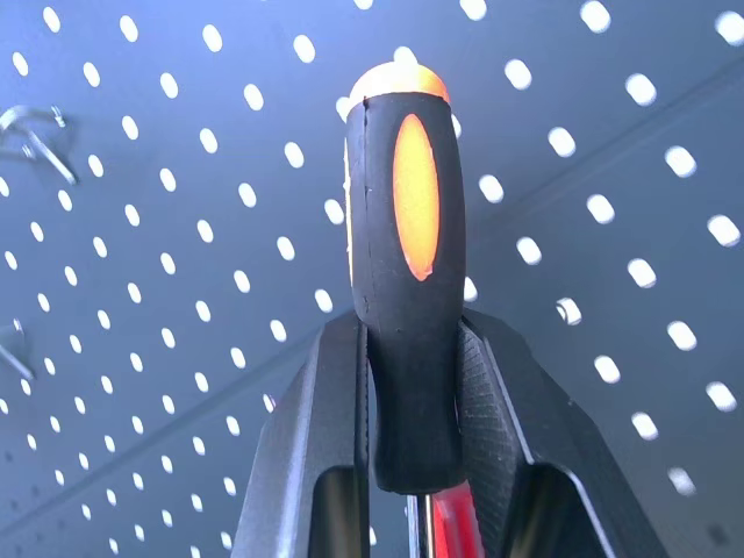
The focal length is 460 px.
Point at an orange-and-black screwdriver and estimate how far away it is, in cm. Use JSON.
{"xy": [403, 177], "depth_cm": 8.1}
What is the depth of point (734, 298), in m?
0.132
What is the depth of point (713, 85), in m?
0.120
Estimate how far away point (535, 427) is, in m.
0.062
